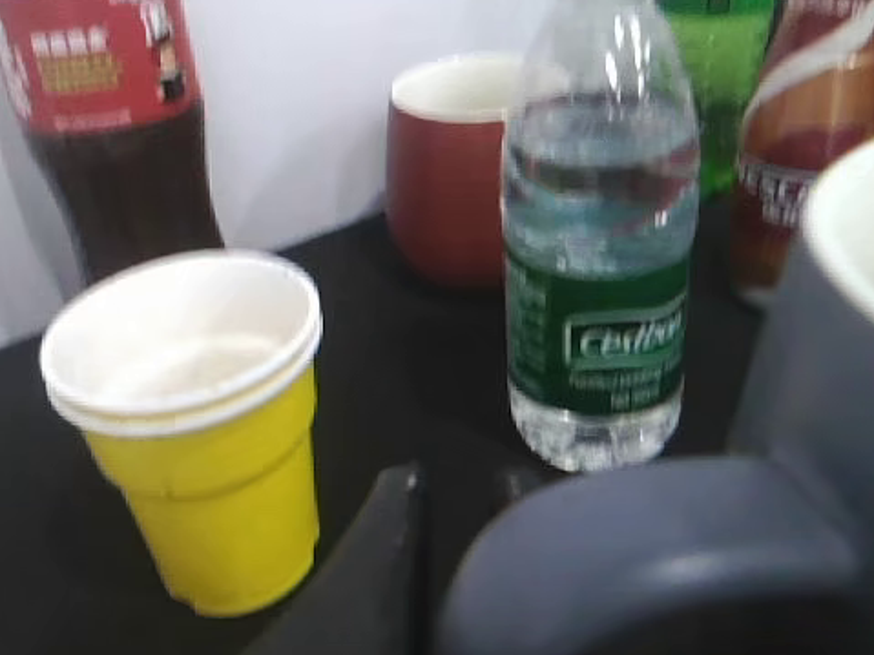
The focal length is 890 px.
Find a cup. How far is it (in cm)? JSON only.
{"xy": [179, 365], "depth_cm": 26.4}
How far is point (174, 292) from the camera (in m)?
0.262
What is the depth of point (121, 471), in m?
0.221
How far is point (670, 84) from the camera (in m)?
0.239
